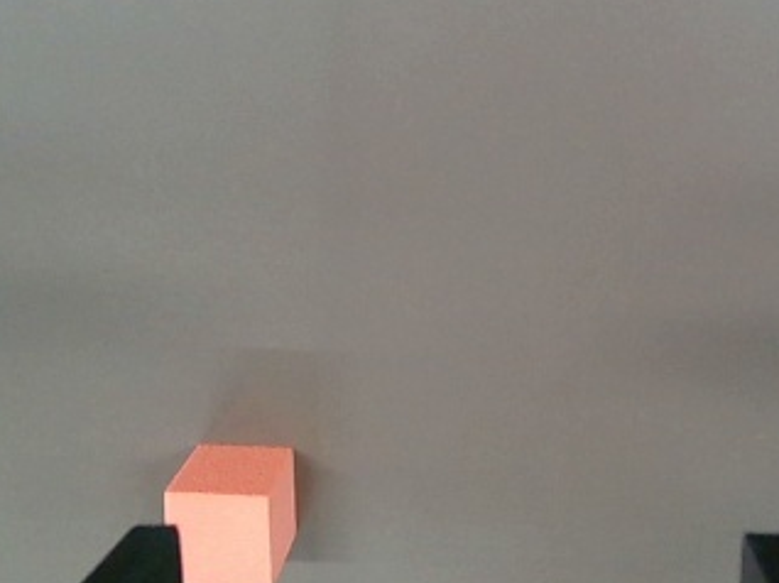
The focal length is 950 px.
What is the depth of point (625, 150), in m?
0.552
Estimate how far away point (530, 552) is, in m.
0.617
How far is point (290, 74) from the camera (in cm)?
53.8
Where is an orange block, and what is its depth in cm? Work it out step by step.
Position in the image: (229, 505)
Opposite edges: (165, 516), (295, 516)
Span in pixels = 295 − 165 = 130 px
Real span ≈ 7.6 cm
Distance from the camera = focal length × real span ÷ span in pixels = 950 × 7.6 ÷ 130 = 55.5 cm
